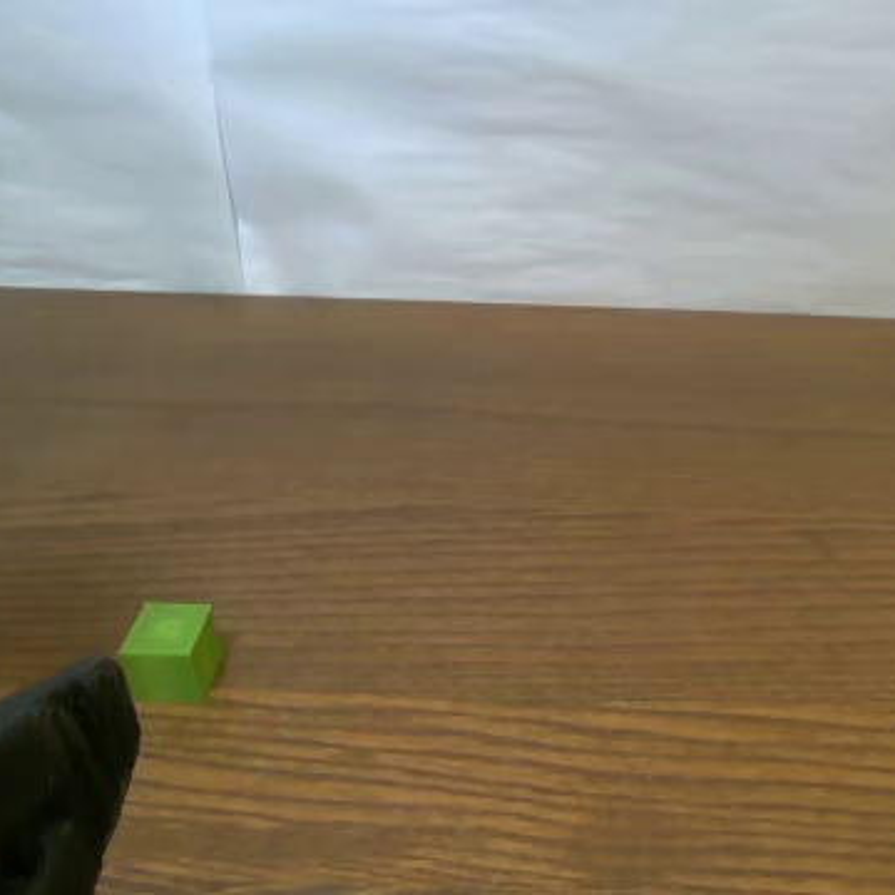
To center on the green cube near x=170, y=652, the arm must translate left.
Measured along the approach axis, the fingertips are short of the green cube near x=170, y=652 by 0.150 metres.
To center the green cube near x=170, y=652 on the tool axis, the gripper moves 0.133 metres to the left and 0.129 metres down.
